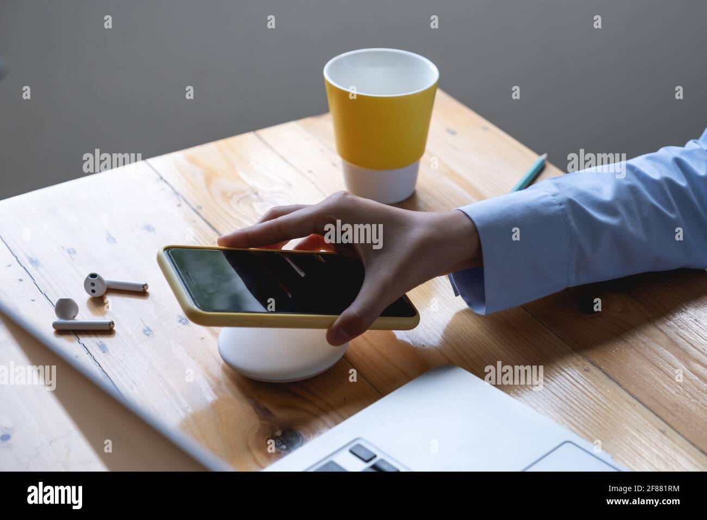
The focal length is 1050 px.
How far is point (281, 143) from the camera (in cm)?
88.6
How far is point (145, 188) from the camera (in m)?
0.806
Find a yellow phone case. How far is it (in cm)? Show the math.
Location: (261, 317)
Endpoints: (169, 286), (416, 326)
Apparent size = sqrt((416 - 169)^2 + (326 - 286)^2) = 250 px
True size ≈ 14.5 cm
Distance = focal length * true size / apparent size = 1050 * 14.5 / 250 = 60.9 cm
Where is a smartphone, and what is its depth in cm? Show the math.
Location: (269, 288)
Endpoints: (165, 275), (416, 309)
Apparent size = sqrt((416 - 165)^2 + (309 - 275)^2) = 253 px
True size ≈ 15.2 cm
Distance = focal length * true size / apparent size = 1050 * 15.2 / 253 = 63.1 cm
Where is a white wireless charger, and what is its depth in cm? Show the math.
Location: (278, 352)
Endpoints: (218, 350), (341, 355)
Apparent size = sqrt((341 - 218)^2 + (355 - 350)^2) = 123 px
True size ≈ 7.4 cm
Distance = focal length * true size / apparent size = 1050 * 7.4 / 123 = 63.2 cm
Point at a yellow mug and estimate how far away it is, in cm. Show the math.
Location: (380, 118)
Endpoints: (379, 49), (382, 202)
Apparent size = sqrt((382 - 379)^2 + (202 - 49)^2) = 153 px
True size ≈ 11.7 cm
Distance = focal length * true size / apparent size = 1050 * 11.7 / 153 = 80.3 cm
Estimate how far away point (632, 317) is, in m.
0.688
